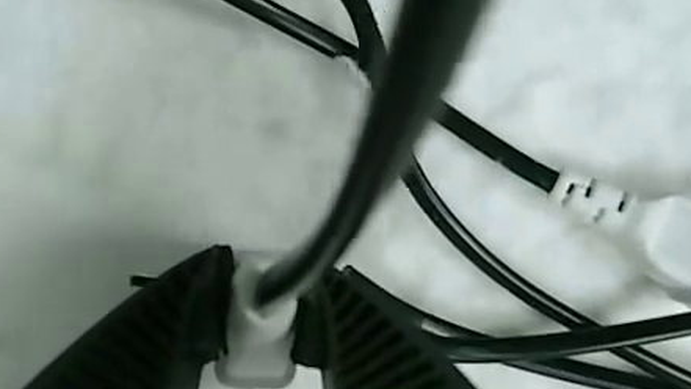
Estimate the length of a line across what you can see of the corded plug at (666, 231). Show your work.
Actual span ≈ 1.9 cm
Edges: (657, 283), (672, 197)
Span in the image = √((672 - 657)² + (283 - 197)²) = 87 px
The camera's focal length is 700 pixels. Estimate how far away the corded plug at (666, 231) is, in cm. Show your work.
Distance = focal length · actual span / span in the image = 700 · 1.9 / 87 = 15.3 cm
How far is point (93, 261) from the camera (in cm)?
15.3
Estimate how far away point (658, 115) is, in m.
0.161
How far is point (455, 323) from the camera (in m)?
0.153
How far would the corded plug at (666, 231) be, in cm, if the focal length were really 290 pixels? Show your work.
Distance = focal length · actual span / span in the image = 290 · 1.9 / 87 = 6.3 cm
